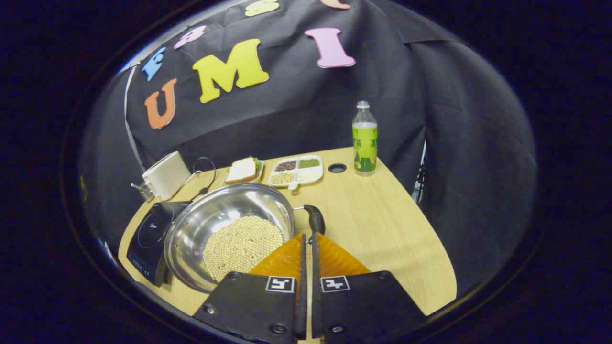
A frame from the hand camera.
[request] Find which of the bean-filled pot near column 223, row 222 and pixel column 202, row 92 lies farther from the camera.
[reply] pixel column 202, row 92
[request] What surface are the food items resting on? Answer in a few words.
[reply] A light wooden table
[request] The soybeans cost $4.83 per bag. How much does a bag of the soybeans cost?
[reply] A bag of the soybeans costs $4.83.
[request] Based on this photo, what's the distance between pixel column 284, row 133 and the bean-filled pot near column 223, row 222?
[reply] 0.503 meters
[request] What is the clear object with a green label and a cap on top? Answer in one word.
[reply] Bottle
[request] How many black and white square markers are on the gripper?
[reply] There are two square markers on the gripper.
